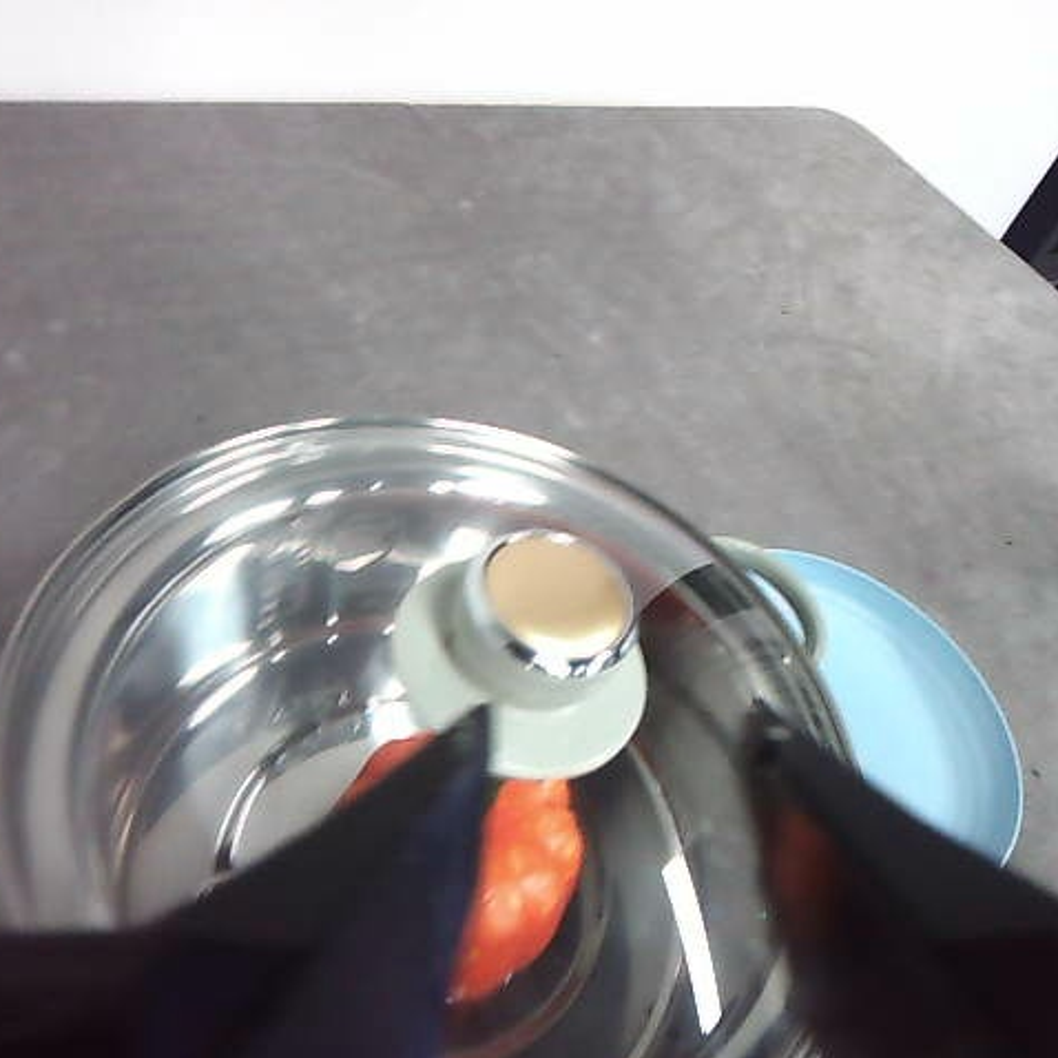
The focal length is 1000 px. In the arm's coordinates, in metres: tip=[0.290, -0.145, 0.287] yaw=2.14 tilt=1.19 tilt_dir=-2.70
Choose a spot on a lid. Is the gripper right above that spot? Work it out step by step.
Lid: at (322, 587)
Where the gripper would land: below the image
Gap right in the image ≈ -0.055 m
Gap up in the image ≈ 0.160 m
Image right, in the arm's axes = (cos(yaw), sin(yaw)) = (cos(2.14), sin(2.14)) = (-0.539, 0.842)
Image up, in the arm's axes = (-sin(yaw), cos(yaw)) = (-0.842, -0.539)
Move = gap right × image right + gap up × image up = -0.055 × (-0.539, 0.842) + 0.160 × (-0.842, -0.539) = (-0.105, -0.133) m
New position = tip + move = (0.290, -0.145) + (-0.105, -0.133) = (0.185, -0.278) m
Length of the move = √((-0.105)² + (-0.133)²) = 0.169 m
Lined up (within 0.02 m)? 0.169 ≥ 0.02, so no
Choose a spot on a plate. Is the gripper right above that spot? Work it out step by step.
Plate: at (930, 740)
Where the gripper would land: below the image
Gap right in the image ≈ 0.257 m
Gap up in the image ≈ 0.235 m
Image right, in the arm's axes = (cos(yaw), sin(yaw)) = (cos(2.14), sin(2.14)) = (-0.539, 0.842)
Image up, in the arm's axes = (-sin(yaw), cos(yaw)) = (-0.842, -0.539)
Move = gap right × image right + gap up × image up = 0.257 × (-0.539, 0.842) + 0.235 × (-0.842, -0.539) = (-0.336, 0.090) m
New position = tip + move = (0.290, -0.145) + (-0.336, 0.090) = (-0.046, -0.055) m
Length of the move = √((-0.336)² + 0.090²) = 0.348 m
Lined up (within 0.02 m)? 0.348 ≥ 0.02, so no
